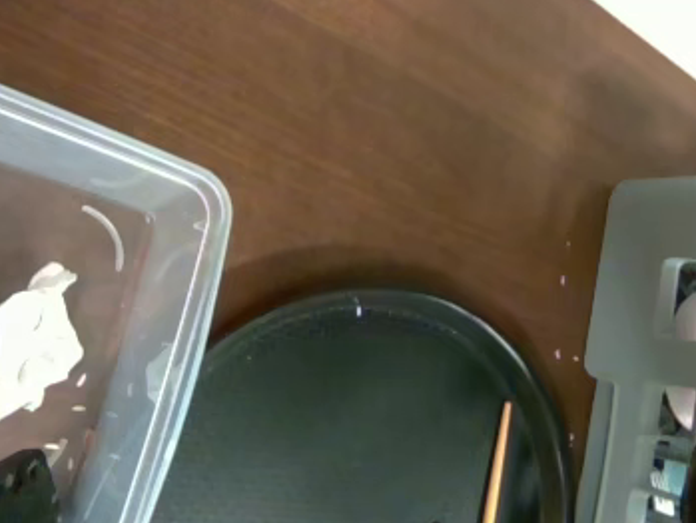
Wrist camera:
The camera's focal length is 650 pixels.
- Quick one: depth of pixel column 551, row 16? No need to be exact.
- Approx. 52 cm
- Give the 3D distance separating pixel column 284, row 32 and pixel column 537, row 24. No need to be exact.
- Approx. 22 cm
- how much further back is pixel column 527, row 64 compared to pixel column 351, row 120
No need to be exact.
- Approx. 8 cm
- Who's farther from the camera here, pixel column 537, row 24 or pixel column 280, row 234?
- Pixel column 537, row 24
- If you stretched a string from pixel column 551, row 16 straight to pixel column 351, row 120, how long would it be? No need to be exact.
- Approx. 21 cm
